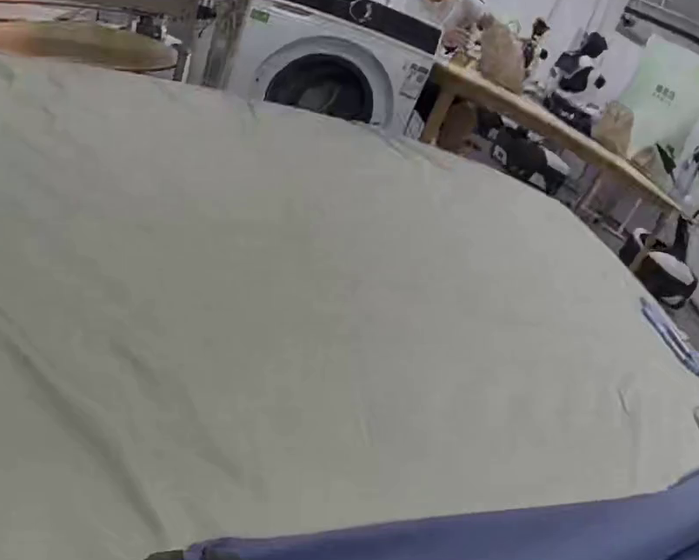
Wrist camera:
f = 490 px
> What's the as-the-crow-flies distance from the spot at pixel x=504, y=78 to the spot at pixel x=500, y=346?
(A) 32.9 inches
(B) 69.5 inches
(B)
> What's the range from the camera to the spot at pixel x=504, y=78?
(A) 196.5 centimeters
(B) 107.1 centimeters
(A)
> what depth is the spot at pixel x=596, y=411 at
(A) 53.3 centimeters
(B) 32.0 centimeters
(A)
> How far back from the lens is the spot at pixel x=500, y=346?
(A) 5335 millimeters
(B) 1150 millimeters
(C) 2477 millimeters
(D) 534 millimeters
(D)
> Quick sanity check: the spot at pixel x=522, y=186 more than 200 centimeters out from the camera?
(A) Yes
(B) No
(B)
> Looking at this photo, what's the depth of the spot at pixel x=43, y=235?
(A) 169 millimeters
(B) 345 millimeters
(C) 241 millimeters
(B)
